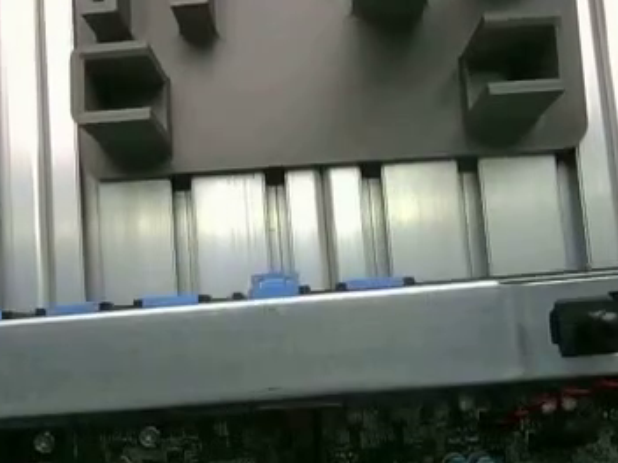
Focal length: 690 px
In this picture, how far from the camera is the spot at (144, 30)? Approx. 30.7 cm.
Can you tell me whether the spot at (127, 335) or the spot at (408, 432) is closer to the camera? The spot at (127, 335).
Any idea how far the spot at (88, 160) is from the spot at (185, 277)? Approx. 6.6 cm.
Tell me the distance from the viewpoint to the spot at (185, 277). Approx. 29.0 cm.
